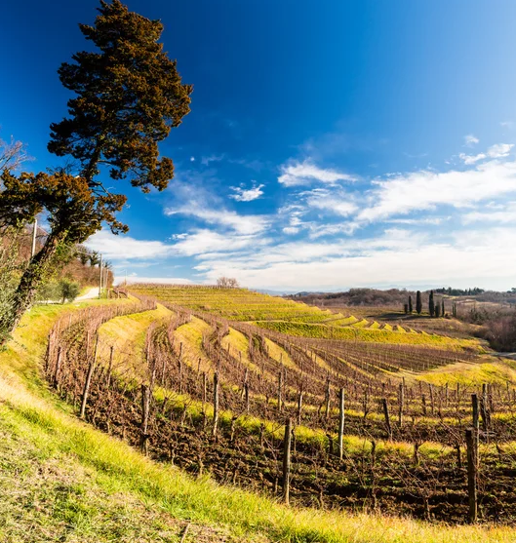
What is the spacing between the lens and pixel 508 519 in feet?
30.0

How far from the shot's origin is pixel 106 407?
13775 millimetres

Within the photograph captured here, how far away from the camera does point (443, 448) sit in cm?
1381

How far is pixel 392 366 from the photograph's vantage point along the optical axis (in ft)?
157

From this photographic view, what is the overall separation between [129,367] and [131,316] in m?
16.9

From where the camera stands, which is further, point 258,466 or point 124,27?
point 124,27

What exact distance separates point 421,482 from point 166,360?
18480 millimetres

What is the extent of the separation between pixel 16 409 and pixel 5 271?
14.1 ft

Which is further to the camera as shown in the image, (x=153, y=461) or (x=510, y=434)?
(x=510, y=434)

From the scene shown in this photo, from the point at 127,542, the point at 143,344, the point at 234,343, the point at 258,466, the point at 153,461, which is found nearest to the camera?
the point at 127,542

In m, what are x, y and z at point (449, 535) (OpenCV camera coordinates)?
(3.70, 5.11, 6.04)

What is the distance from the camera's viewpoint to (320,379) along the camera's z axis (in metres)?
34.8

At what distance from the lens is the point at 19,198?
11764 millimetres

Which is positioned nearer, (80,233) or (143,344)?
(80,233)

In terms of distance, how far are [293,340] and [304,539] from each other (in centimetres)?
5258

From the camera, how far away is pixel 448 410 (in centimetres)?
2367

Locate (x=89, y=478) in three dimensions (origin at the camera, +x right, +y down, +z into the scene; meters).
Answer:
(-3.10, 3.80, 5.78)

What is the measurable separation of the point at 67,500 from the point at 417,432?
1798 cm

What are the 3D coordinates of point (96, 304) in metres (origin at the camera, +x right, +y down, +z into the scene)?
(-18.04, 3.71, 34.73)

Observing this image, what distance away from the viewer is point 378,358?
52607 millimetres

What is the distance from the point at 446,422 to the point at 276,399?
10.5 meters

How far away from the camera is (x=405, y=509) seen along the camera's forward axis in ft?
32.3

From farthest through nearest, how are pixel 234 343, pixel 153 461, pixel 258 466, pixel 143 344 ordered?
pixel 234 343, pixel 143 344, pixel 258 466, pixel 153 461
